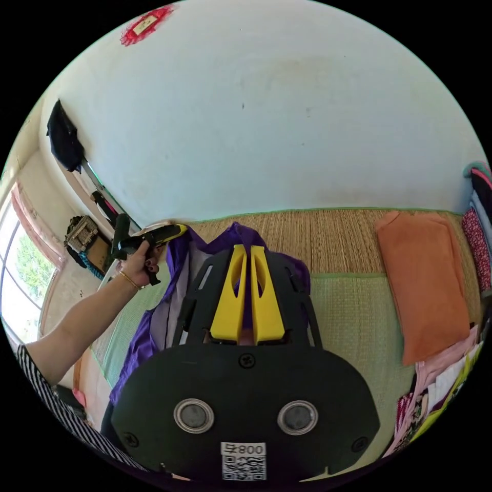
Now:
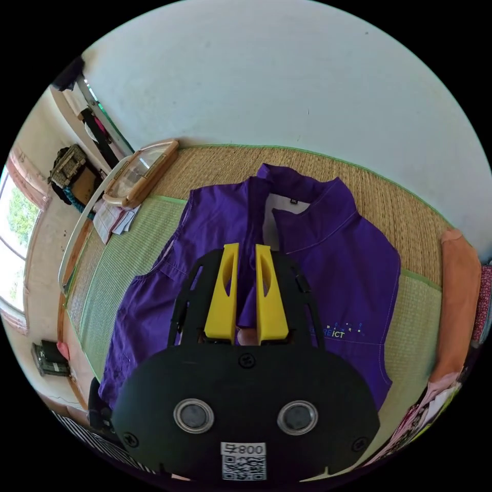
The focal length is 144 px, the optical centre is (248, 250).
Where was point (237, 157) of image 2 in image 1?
[206, 231]
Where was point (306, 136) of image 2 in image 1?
[242, 205]
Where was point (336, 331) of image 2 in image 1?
hidden
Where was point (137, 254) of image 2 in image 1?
[150, 302]
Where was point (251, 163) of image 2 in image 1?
[213, 234]
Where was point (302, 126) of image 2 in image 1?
[237, 200]
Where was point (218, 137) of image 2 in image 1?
[193, 217]
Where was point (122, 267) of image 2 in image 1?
[140, 312]
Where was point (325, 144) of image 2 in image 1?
[255, 206]
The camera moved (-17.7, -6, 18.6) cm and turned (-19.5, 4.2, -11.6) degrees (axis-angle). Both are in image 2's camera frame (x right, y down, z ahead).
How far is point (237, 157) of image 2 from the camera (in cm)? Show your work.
In image 1: (206, 231)
Lens distortion: too large to triangulate
Depth ≈ 41.6 cm
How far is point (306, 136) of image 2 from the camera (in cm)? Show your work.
In image 1: (242, 205)
Lens distortion: too large to triangulate
Depth ≈ 32.6 cm
